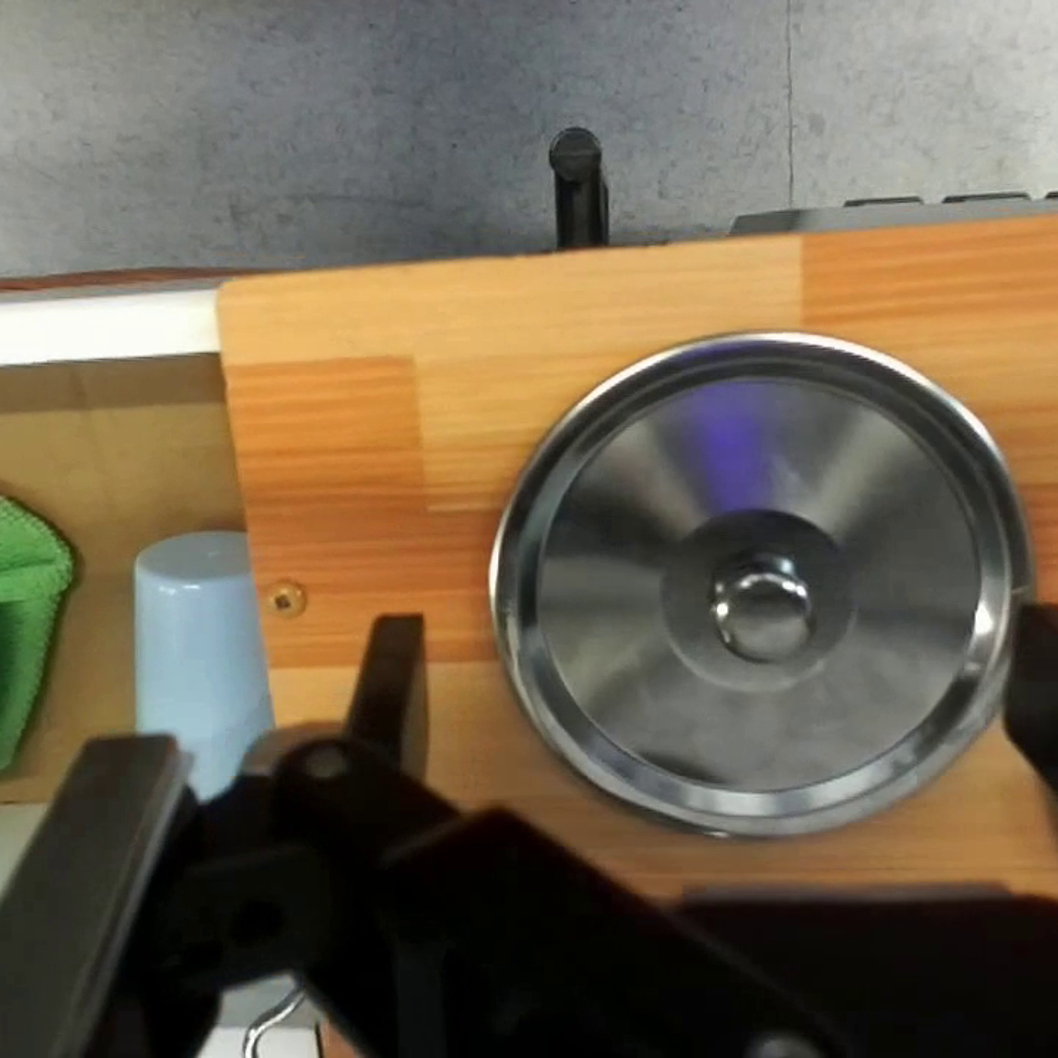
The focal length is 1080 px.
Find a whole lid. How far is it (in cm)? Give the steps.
Location: (629, 617)
Edge pixels: (495, 621), (1026, 549)
Size in pixels = √((1026 − 495)² + (621 − 549)²) = 536 px
Actual size ≈ 9.7 cm
Depth = focal length × actual size / size in pixels = 1080 × 9.7 / 536 = 19.5 cm
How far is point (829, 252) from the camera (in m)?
0.184
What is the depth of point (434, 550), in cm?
20.5
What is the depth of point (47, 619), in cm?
30.8
